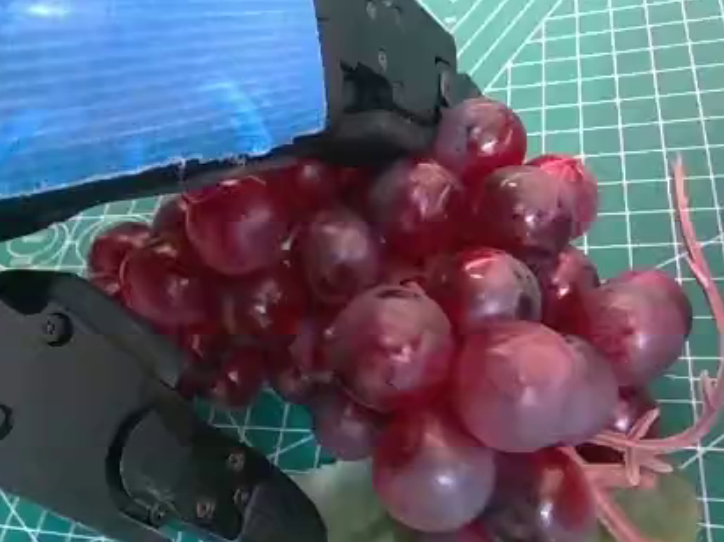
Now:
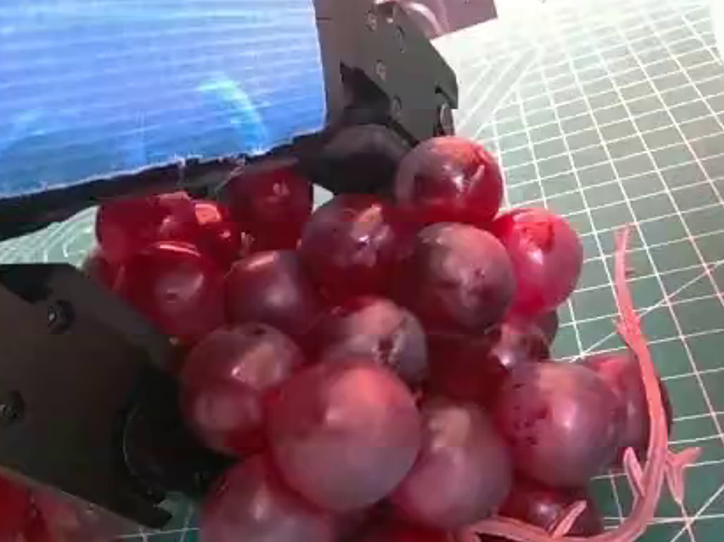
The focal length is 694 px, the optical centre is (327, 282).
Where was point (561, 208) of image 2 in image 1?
[634, 117]
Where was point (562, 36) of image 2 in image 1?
out of view
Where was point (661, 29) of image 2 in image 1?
out of view
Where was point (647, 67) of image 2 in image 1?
out of view
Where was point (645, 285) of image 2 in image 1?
[707, 219]
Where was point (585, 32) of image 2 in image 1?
out of view
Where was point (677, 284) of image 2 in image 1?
out of view
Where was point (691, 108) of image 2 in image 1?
out of view
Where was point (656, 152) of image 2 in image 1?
out of view
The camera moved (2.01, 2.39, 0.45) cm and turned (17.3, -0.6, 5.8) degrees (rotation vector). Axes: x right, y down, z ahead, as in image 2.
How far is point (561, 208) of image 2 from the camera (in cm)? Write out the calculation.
Match in image 1: (634, 117)
Lens distortion: small
With the camera's turn undone = (634, 117) rotated by (-17.3, 0.6, -5.8) degrees = (626, 299)
Disparity in y = 299 − 208 = 91 px
Pixels from centre = 299 − 282 = 17 px
Depth = (focal length × move down − pixels from centre × move ahead) / disparity = (694 × 2.39 − 17 × 0.45) / 91 = (1658.66 − 7.65) / 91 = 1651.01 / 91 = 18.1 cm
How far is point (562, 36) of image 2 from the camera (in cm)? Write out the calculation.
Match in image 1: out of view, so can't triangulate
Depth by eye ≈ 27.4 cm
